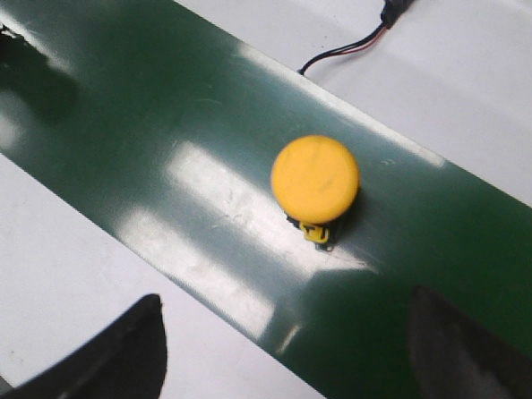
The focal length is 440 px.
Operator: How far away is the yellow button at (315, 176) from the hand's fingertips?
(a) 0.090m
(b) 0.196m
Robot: (a) 0.090m
